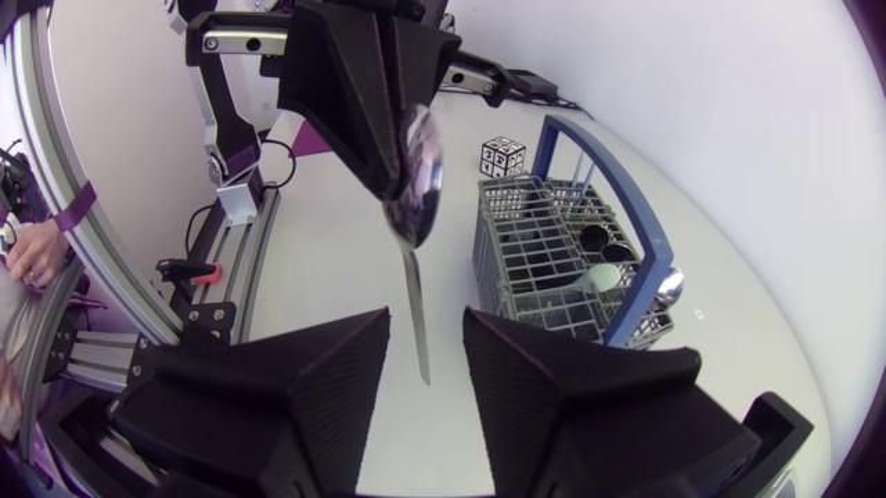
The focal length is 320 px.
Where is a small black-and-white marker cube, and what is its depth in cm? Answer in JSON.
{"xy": [501, 152], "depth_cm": 53.9}
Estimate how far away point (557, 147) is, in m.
0.698
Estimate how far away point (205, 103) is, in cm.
32.2
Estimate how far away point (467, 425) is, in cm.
26.0
